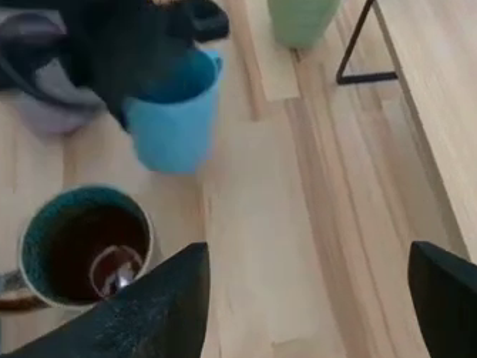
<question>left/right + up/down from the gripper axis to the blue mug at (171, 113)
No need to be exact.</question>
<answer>9 centimetres to the left, then 3 centimetres down</answer>
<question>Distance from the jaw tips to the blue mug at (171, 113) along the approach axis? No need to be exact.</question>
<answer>28 centimetres</answer>
